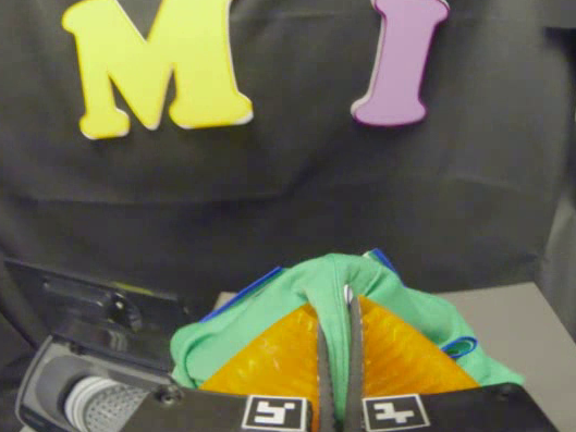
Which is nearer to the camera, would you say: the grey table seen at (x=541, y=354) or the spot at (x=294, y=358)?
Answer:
the spot at (x=294, y=358)
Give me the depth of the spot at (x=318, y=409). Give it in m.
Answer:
0.077 m
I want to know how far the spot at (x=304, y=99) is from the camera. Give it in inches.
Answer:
23.3 in
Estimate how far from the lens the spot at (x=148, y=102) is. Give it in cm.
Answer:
59.1 cm
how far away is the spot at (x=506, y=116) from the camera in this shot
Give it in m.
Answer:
0.558 m
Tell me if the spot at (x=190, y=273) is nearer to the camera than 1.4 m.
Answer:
yes
